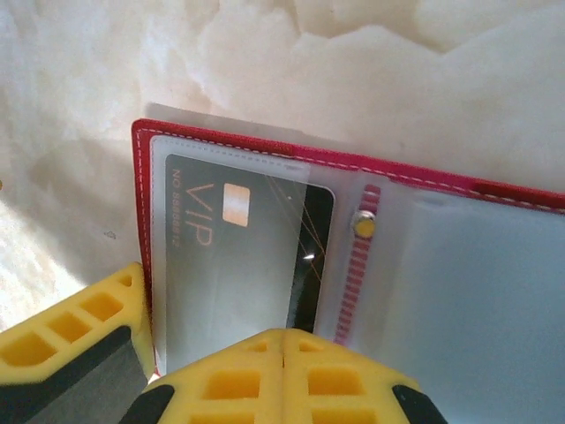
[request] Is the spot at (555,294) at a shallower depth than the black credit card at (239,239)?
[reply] Yes.
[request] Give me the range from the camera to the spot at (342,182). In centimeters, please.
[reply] 8.4
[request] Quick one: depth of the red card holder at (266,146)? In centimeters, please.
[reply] 9.3
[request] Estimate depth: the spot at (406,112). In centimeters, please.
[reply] 7.9
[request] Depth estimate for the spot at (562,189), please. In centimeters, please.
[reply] 6.8
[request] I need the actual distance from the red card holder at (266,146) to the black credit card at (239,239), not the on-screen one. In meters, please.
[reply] 0.028
